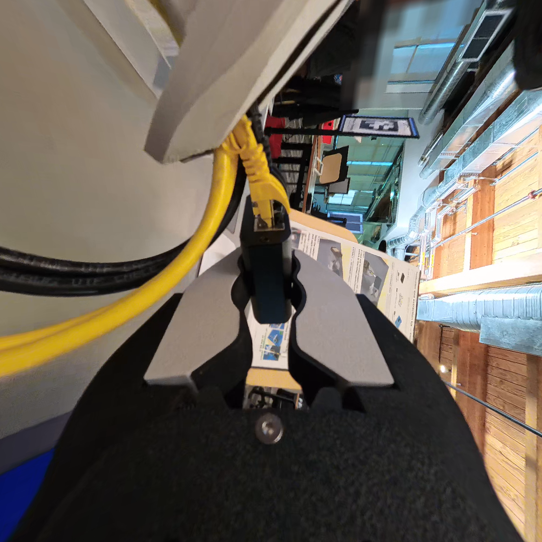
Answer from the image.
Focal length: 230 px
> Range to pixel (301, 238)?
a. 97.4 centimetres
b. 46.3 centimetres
b
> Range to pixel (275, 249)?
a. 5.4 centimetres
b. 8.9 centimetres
b
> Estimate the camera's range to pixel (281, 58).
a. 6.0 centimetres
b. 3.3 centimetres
a
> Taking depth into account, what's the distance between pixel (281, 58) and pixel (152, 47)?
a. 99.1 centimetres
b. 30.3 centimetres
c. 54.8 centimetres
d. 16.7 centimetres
b
